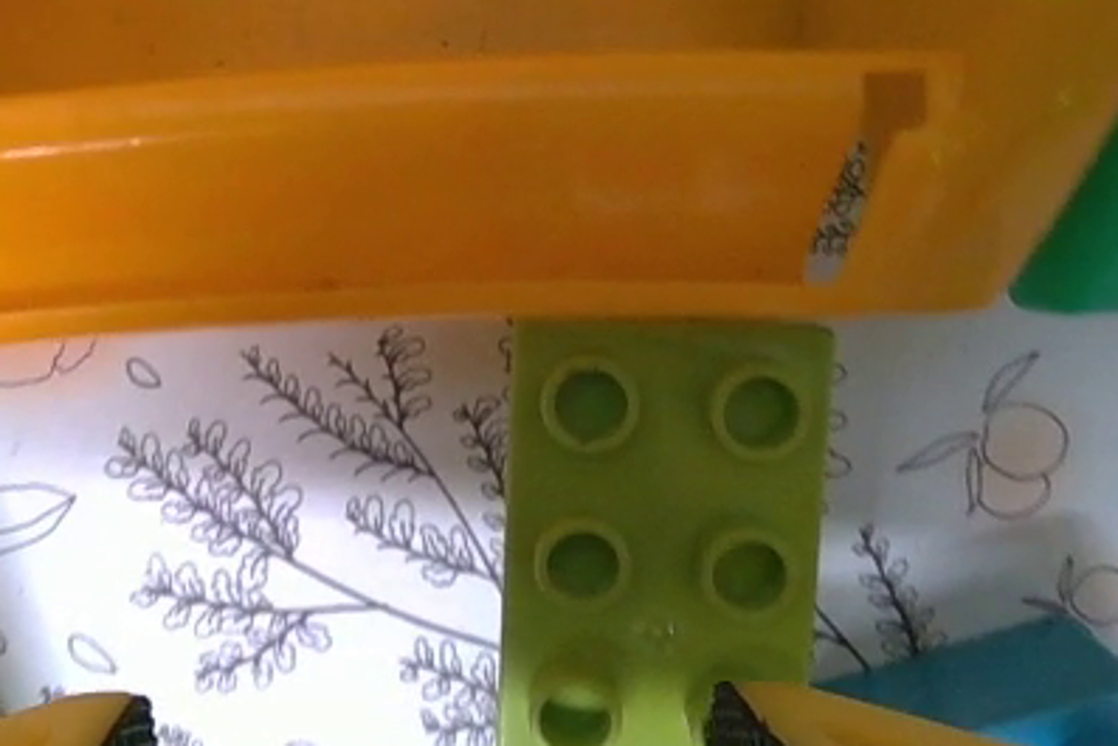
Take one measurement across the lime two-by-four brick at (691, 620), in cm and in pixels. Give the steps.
True span ~ 3.1 cm
Endpoints: (501, 614), (811, 625)
Apparent span = sqrt((811 - 501)**2 + (625 - 614)**2) = 310 px
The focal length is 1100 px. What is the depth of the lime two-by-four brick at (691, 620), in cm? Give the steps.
Depth = focal length * true span / apparent span = 1100 * 3.1 / 310 = 11.0 cm
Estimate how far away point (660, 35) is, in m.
0.12
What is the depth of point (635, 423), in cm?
10.6
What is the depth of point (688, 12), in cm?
12.1
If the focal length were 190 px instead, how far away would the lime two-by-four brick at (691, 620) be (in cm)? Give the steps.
Depth = focal length * true span / apparent span = 190 * 3.1 / 310 = 1.9 cm
